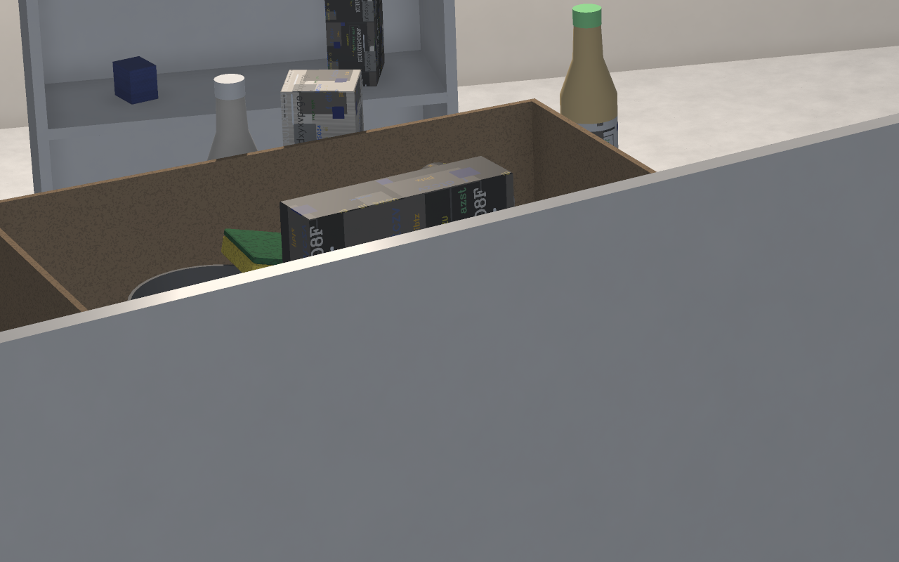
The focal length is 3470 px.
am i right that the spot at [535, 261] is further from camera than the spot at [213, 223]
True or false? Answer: false
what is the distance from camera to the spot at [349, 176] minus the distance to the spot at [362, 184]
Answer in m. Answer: 0.53 m
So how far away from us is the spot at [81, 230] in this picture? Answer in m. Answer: 3.32 m
